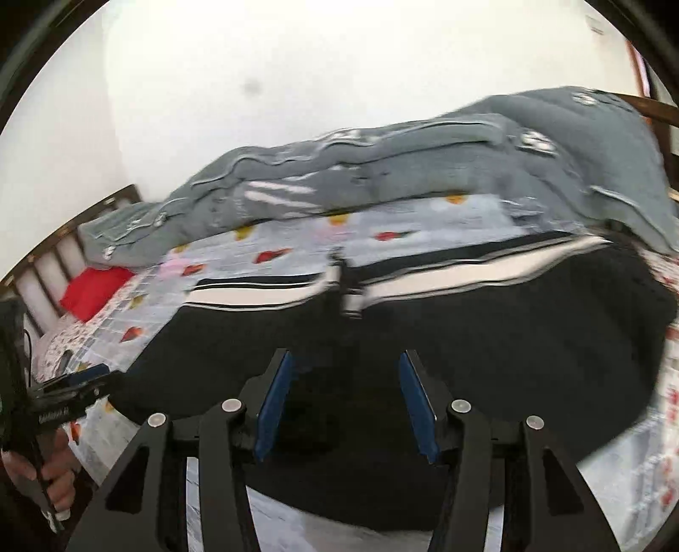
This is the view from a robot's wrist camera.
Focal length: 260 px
(1) How far does point (420, 165) lie from the point of view of this shot, in cm? Round it.
Solution: 43 cm
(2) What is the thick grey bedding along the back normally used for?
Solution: keeping warm while sleeping
(3) In this picture, how far from the camera is the point at pixel (467, 340), in cm? Round it.
Solution: 20 cm
(4) i need the depth for point (473, 125)
I need it in cm. Round it.
Solution: 37 cm
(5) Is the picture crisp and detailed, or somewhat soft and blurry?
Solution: somewhat soft and blurry
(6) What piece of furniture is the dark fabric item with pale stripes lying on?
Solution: a bed
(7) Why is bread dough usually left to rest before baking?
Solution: so it can rise
